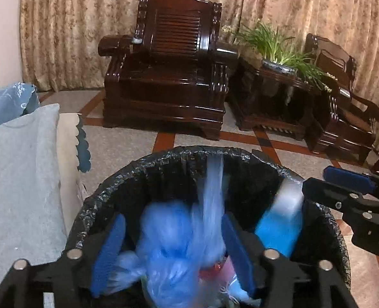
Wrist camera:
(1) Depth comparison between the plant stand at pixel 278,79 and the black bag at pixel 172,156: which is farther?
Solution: plant stand
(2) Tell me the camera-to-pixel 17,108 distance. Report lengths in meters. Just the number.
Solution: 0.599
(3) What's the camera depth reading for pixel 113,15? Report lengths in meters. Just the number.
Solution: 1.497
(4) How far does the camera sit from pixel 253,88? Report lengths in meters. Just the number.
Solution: 1.312
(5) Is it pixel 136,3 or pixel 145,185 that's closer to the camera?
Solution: pixel 145,185
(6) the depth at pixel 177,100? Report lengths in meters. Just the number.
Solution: 1.176
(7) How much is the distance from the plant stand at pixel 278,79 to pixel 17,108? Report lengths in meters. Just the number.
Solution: 1.559
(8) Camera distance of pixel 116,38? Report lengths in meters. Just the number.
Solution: 0.979
